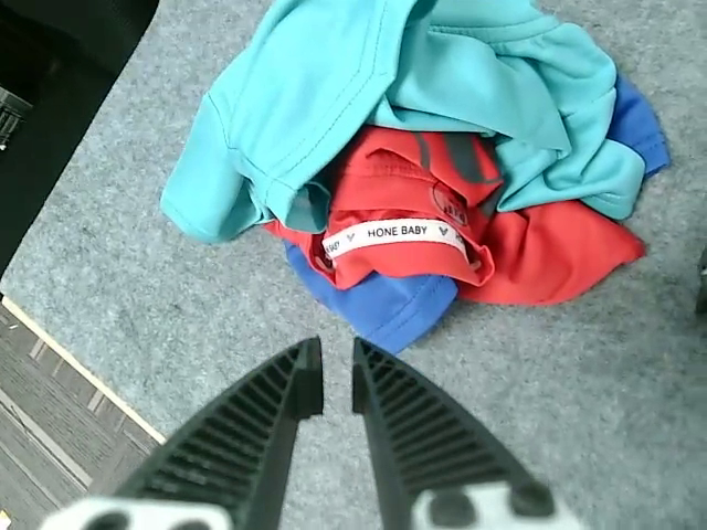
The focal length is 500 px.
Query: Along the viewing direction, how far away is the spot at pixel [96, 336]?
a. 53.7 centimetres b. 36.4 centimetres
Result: b.
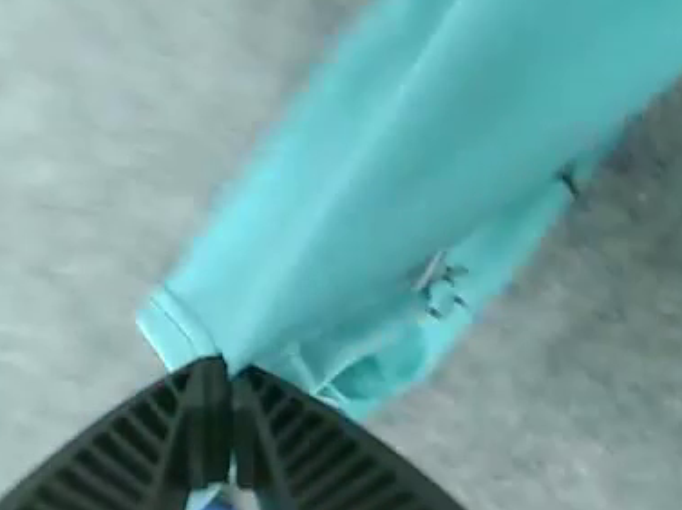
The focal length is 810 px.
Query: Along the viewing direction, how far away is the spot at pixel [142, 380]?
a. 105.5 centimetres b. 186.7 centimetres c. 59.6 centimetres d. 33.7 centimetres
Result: d.
